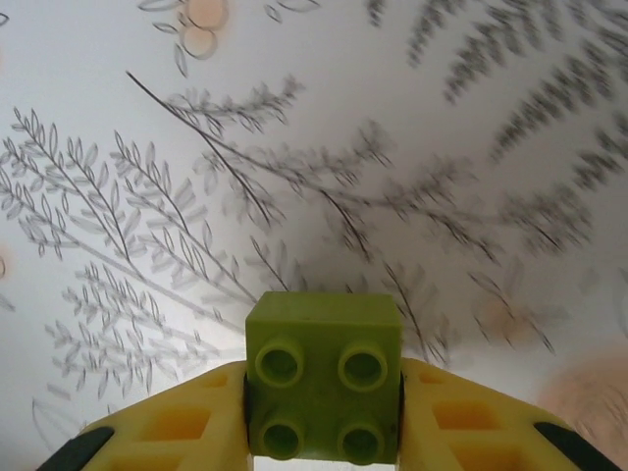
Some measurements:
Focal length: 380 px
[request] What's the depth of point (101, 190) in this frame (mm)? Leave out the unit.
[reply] 103
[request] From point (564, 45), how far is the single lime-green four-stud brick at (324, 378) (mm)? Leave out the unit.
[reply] 92
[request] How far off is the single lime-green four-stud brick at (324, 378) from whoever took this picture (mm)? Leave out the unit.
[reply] 75
